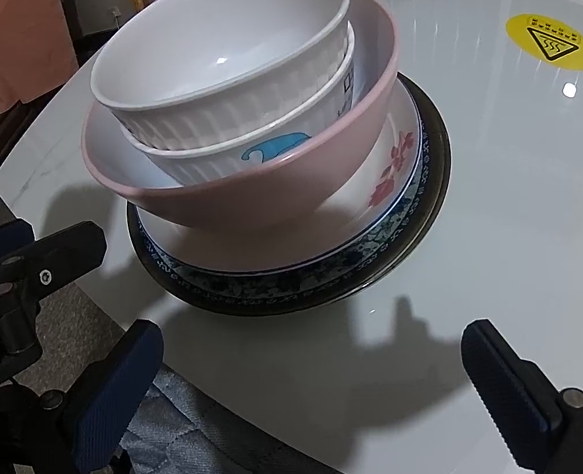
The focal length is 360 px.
the pink bowl at pixel (256, 198) camera range: 114mm
the surface at (175, 466) camera range: 194mm
the surface at (70, 355) camera range: 968mm
the surface at (177, 378) camera range: 241mm
the surface at (52, 249) camera range: 103mm
the surface at (393, 37) camera range: 118mm
